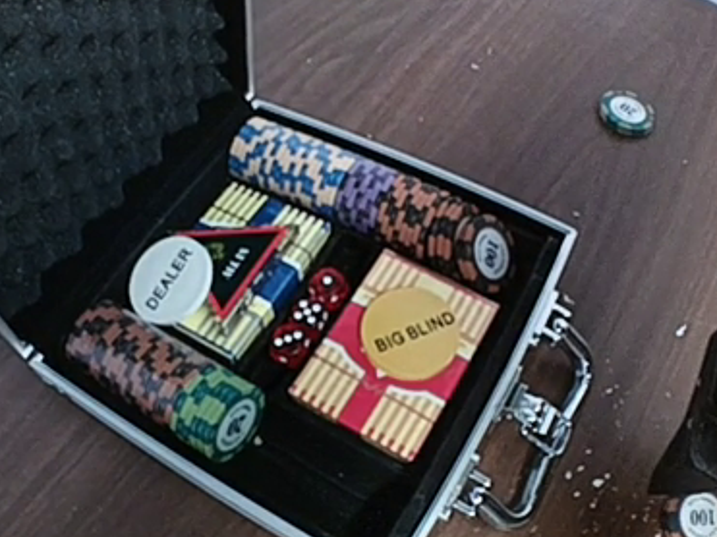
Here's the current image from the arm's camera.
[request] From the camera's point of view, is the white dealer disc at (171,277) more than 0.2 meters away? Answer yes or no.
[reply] yes
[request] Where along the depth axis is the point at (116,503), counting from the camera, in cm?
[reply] 28.5 centimeters
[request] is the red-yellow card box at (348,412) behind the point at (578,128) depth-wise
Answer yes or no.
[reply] no
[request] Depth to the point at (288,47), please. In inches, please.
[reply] 18.5 inches
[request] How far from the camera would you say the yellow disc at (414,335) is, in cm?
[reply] 30.2 centimeters
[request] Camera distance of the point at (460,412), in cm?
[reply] 28.0 centimeters
